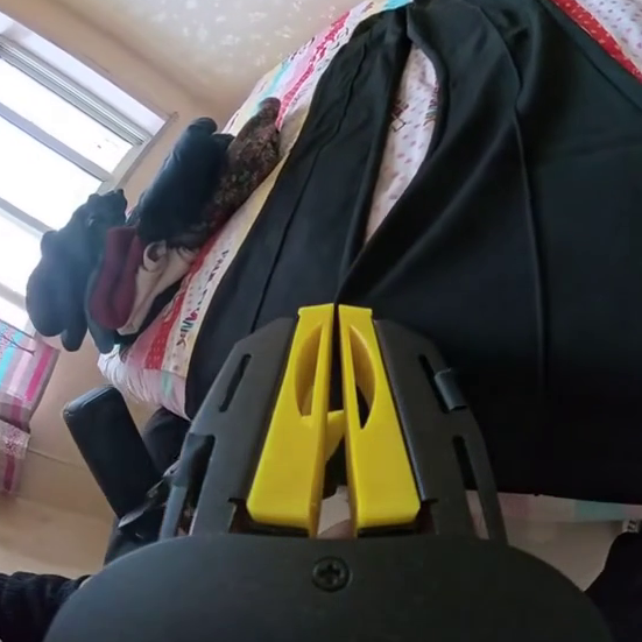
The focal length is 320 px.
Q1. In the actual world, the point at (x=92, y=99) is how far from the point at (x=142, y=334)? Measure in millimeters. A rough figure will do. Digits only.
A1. 1910

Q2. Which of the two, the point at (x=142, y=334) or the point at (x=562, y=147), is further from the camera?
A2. point at (x=142, y=334)

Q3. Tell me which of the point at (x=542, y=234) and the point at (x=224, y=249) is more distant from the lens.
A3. point at (x=224, y=249)

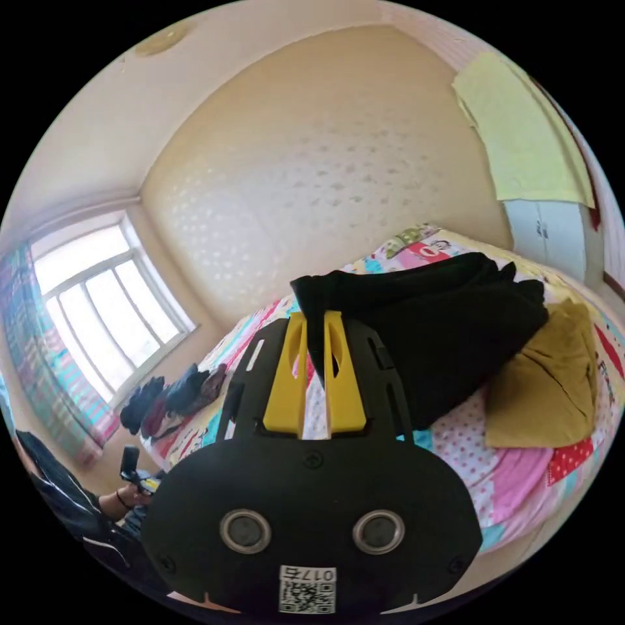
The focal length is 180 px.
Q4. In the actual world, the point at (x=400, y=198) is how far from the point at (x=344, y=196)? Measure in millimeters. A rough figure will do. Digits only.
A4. 484

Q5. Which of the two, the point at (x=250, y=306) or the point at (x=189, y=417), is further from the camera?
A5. point at (x=250, y=306)

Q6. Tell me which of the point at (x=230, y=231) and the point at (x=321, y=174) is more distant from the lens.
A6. point at (x=230, y=231)

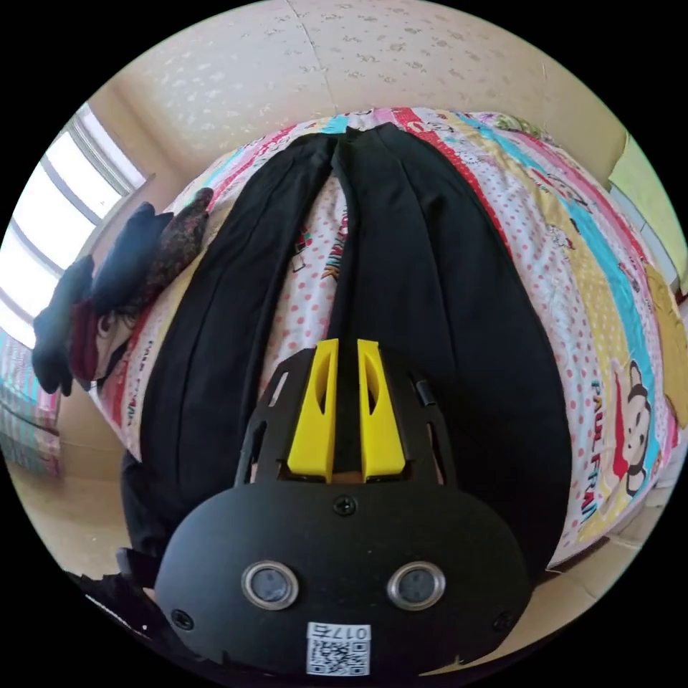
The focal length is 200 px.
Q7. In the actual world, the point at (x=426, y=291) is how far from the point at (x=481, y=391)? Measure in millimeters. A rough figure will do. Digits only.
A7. 112

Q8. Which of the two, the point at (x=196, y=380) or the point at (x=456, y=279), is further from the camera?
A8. point at (x=196, y=380)

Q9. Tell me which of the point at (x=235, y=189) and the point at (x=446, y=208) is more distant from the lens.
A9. point at (x=235, y=189)

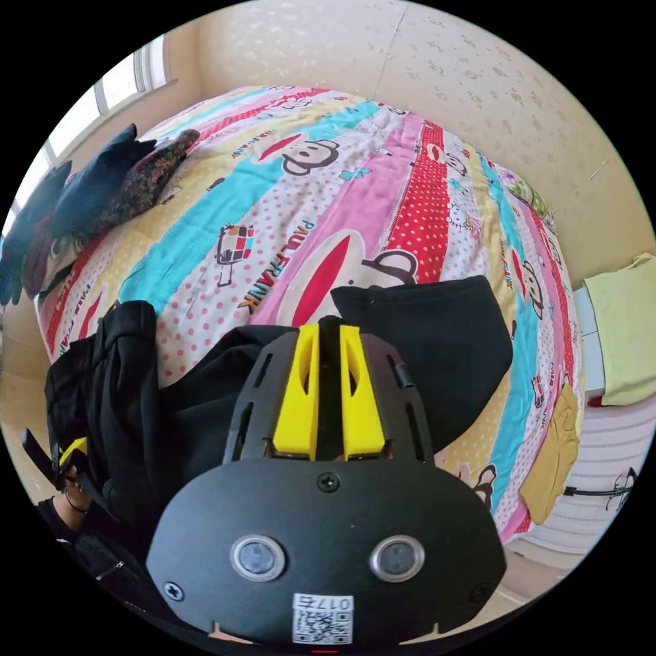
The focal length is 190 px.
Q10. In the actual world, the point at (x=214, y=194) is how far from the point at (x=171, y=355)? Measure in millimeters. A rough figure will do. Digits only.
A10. 306

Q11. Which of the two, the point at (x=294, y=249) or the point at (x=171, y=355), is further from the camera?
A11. point at (x=294, y=249)

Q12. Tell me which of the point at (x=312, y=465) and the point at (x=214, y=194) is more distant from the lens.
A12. point at (x=214, y=194)

